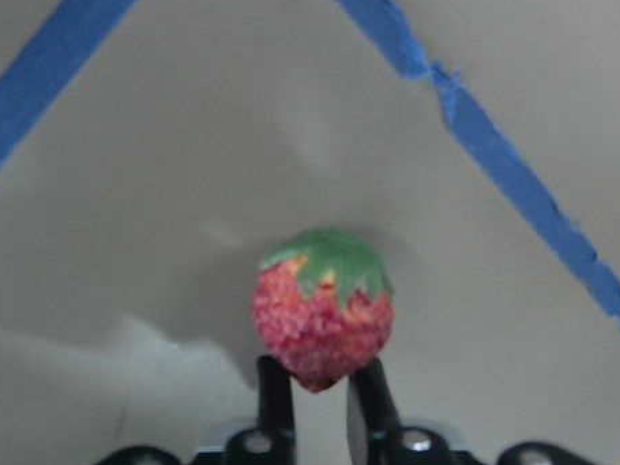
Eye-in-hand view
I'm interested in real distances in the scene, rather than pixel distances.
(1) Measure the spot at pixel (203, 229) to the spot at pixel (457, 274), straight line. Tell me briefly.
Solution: Straight line: 7.2 centimetres.
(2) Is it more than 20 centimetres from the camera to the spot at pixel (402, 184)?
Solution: nope
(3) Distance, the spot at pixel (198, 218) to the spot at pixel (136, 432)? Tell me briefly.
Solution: Looks like 5.6 centimetres.
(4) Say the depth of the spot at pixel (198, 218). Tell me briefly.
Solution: It's 13.9 centimetres away.
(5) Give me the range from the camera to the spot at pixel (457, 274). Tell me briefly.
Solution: 17.3 centimetres from the camera.
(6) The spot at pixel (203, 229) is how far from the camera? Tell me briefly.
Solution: About 14.1 centimetres.
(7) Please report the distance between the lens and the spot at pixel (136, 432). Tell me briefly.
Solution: 15.1 centimetres or so.
